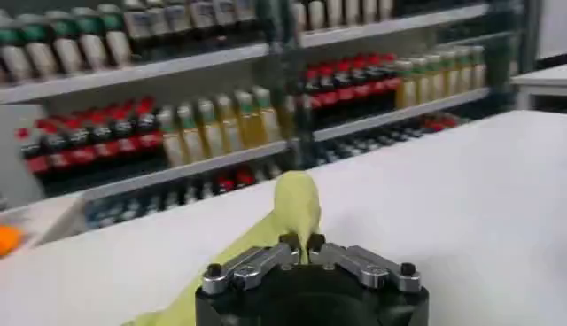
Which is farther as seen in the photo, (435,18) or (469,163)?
(435,18)

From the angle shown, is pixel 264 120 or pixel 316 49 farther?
pixel 316 49

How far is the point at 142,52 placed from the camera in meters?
0.983

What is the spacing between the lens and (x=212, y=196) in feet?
3.750

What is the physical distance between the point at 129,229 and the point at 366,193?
1.404 feet

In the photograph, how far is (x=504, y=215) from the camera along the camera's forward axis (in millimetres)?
385

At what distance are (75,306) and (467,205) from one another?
1.779 feet

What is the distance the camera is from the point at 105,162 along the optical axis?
1.000 metres

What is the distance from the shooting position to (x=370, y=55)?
124.3 centimetres

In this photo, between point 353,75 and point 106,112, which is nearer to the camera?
point 106,112

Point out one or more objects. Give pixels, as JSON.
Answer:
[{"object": "fabric", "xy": [297, 207]}]

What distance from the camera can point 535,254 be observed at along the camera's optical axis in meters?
0.315

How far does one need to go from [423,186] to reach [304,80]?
642 mm

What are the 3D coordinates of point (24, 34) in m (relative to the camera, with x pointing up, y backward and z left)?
(0.406, -0.898, 0.802)

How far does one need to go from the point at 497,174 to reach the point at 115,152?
107.3 cm

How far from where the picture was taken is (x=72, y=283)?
40.7 centimetres

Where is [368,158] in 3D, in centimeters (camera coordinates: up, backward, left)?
(1.9, -65.6, -18.8)

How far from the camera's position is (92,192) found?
0.976 m
